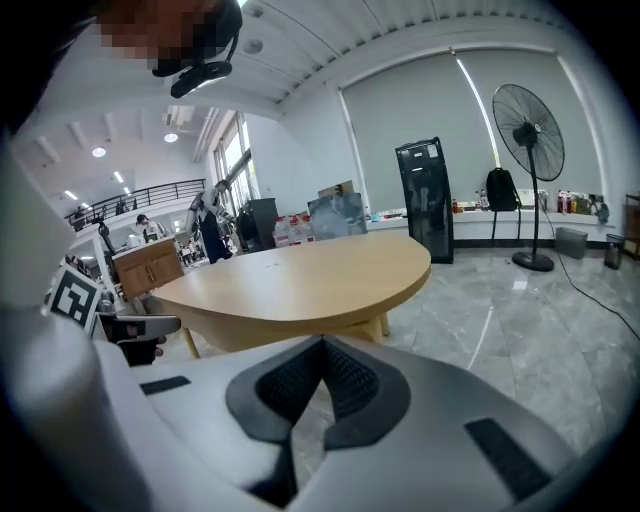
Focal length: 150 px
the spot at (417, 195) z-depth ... 114 centimeters
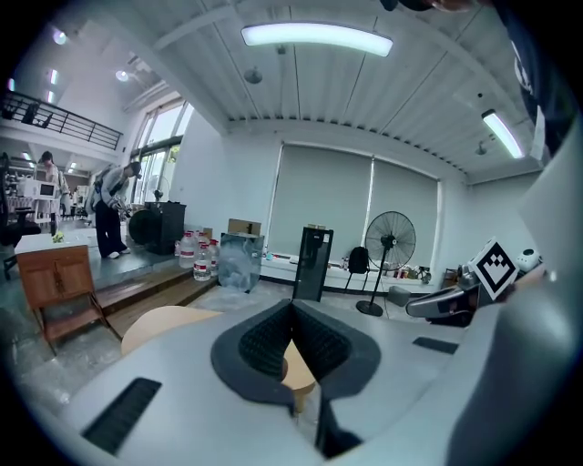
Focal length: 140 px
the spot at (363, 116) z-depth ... 170 centimeters
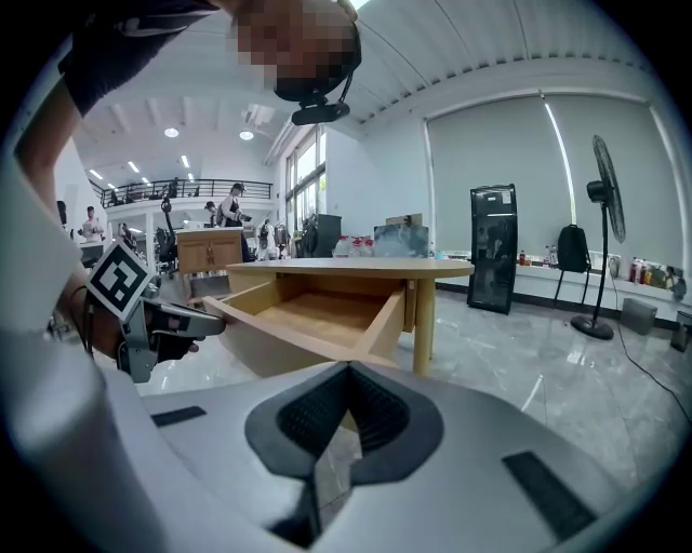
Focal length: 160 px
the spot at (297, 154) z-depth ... 531 centimeters
